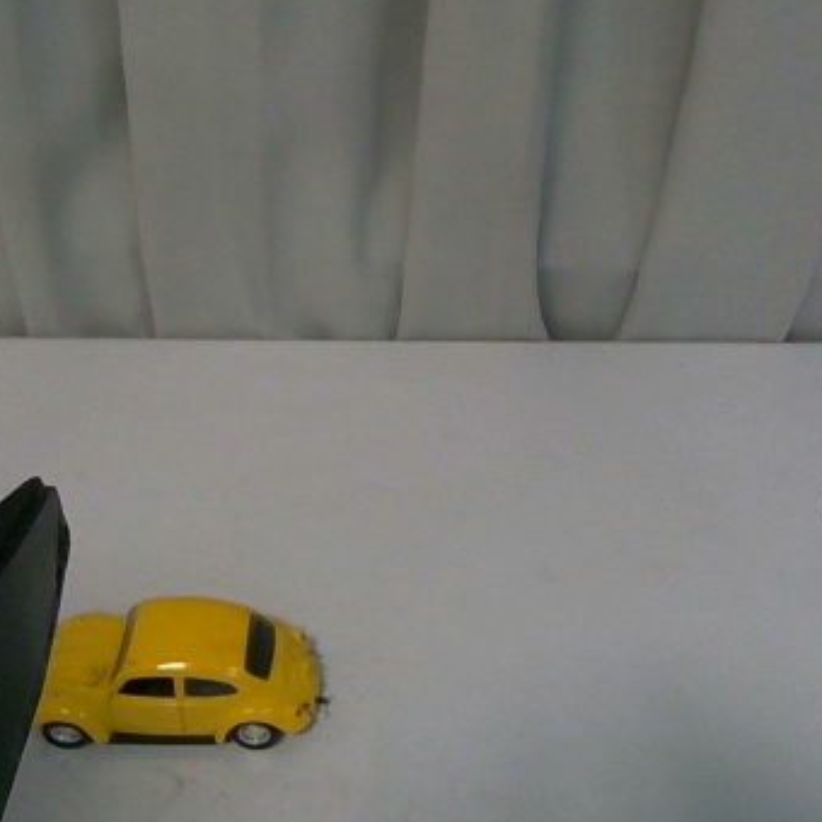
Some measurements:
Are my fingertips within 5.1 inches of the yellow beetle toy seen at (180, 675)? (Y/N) N
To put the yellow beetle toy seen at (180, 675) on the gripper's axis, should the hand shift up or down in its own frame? down
